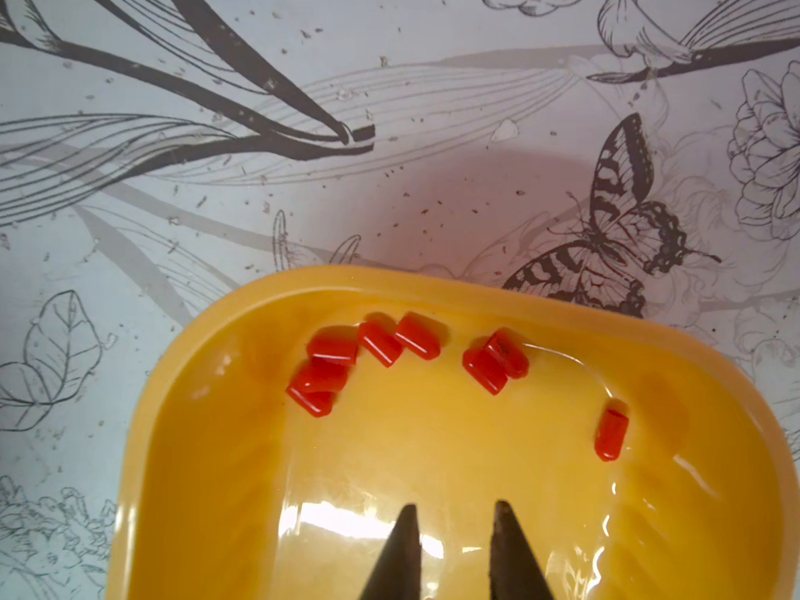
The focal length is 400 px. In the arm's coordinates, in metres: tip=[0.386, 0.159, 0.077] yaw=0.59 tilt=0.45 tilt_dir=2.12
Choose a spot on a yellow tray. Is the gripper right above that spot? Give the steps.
Yellow tray: pixel (262, 494)
Where the gripper would land: (453, 436)
Error right in the picture ≈ -0.071 m
Error up in the picture ≈ -0.018 m
Picture right, in the arm's axes = (cos(yaw), sin(yaw)) = (cos(0.59), sin(0.59)) = (0.831, 0.556)
Picture up, in the arm's axes = (-sin(yaw), cos(yaw)) = (-0.556, 0.831)
Move = error right * picture right + error up * picture up = -0.071 * (0.831, 0.556) + (-0.018) * (-0.556, 0.831) = (-0.049, -0.054) m
Target = tip + move = (0.386, 0.159) + (-0.049, -0.054) = (0.337, 0.105) m
Distance to move = sqrt((-0.049)^2 + (-0.054)^2) = 0.073 m
Lined up (within 0.02 m)? 0.073 >= 0.02, so no
